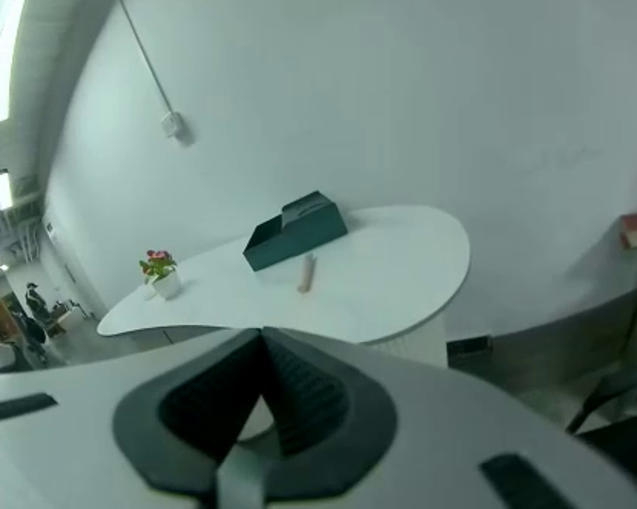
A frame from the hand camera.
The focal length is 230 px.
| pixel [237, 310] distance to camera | 431 mm |
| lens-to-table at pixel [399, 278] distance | 343 mm |
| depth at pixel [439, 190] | 666 mm |
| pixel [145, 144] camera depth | 859 mm |
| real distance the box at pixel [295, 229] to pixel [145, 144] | 991 mm |
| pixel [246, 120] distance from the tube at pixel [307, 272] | 595 mm |
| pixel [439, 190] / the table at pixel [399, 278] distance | 459 mm |
